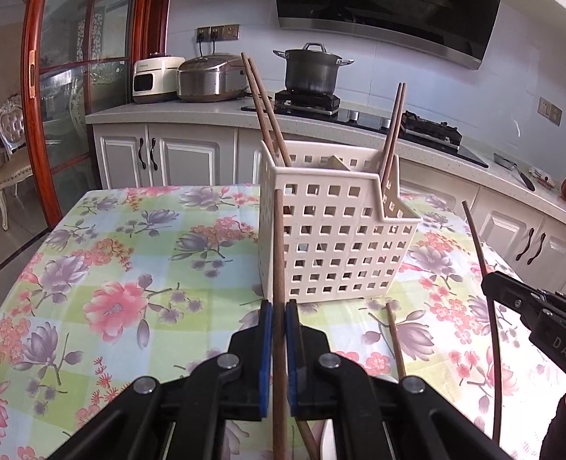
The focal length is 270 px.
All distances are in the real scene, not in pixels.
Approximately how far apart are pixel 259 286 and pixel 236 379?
8.93 inches

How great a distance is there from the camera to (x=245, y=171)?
2.797 feet

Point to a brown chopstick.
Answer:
(279, 261)

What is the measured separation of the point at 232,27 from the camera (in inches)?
43.03

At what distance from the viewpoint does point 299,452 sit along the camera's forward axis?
14.8 cm

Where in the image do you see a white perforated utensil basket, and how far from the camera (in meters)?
[338, 235], 0.228 meters

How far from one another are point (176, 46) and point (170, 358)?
163.5 cm

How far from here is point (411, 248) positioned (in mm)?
394

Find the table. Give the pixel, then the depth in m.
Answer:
(118, 287), 0.263 m

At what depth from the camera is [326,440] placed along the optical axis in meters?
0.144

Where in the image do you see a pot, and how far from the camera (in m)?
(311, 70), 0.815 m

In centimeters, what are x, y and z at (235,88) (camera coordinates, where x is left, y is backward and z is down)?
(20.2, -104.3, -60.9)

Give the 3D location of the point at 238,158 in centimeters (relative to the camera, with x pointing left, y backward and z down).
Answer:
(13.9, -83.4, -22.7)

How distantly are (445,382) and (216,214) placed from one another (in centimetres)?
38.4

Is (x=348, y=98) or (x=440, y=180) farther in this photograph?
(x=348, y=98)

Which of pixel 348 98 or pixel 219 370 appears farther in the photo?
pixel 348 98

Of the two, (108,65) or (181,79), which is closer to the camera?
(181,79)

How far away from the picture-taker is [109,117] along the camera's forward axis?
0.879m

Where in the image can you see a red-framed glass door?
(61,98)

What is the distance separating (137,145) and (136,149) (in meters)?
0.019

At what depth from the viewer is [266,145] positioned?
24.3 centimetres

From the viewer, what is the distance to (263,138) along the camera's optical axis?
0.245 metres

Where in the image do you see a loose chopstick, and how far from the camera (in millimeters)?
(395,340), 241 millimeters
